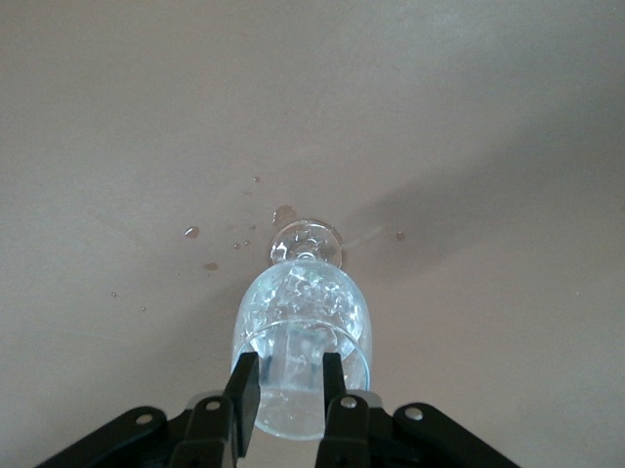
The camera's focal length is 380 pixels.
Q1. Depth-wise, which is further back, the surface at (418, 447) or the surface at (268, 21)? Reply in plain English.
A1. the surface at (268, 21)

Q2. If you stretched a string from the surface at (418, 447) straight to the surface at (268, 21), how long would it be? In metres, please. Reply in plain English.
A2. Around 0.32 m.

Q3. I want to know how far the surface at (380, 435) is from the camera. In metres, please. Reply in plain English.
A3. That's 0.11 m.

